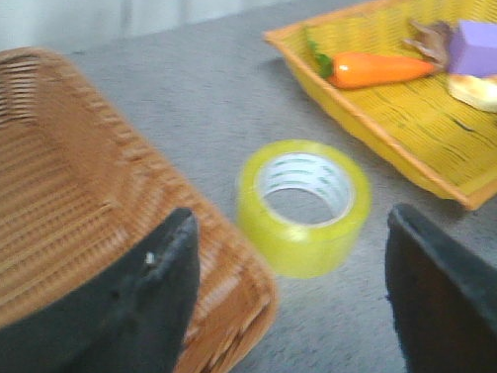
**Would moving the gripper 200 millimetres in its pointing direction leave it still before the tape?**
yes

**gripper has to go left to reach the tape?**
no

